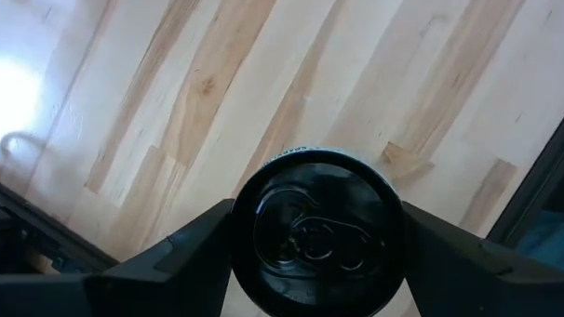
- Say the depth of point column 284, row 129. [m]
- roughly 0.24 metres
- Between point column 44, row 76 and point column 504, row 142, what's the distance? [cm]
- roughly 39 centimetres
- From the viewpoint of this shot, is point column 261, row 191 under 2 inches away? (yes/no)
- no
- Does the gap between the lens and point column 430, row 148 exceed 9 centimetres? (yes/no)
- yes
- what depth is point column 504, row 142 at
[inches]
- roughly 8 inches
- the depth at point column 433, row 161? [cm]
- roughly 22 centimetres
